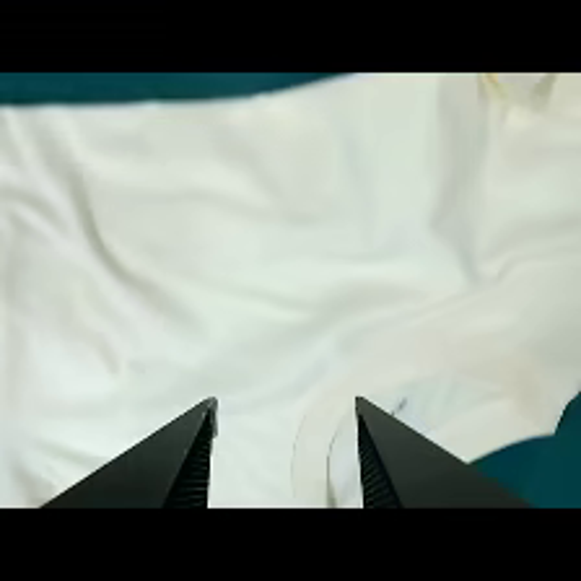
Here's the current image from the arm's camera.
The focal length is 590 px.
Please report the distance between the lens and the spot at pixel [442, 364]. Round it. Roughly 14 in
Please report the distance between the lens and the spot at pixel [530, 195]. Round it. Roughly 13 in
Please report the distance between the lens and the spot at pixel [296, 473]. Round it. Roughly 15 in
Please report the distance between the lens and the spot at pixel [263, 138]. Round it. Roughly 14 in
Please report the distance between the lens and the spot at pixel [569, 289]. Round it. Roughly 13 in
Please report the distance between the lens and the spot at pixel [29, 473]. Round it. Roughly 17 in
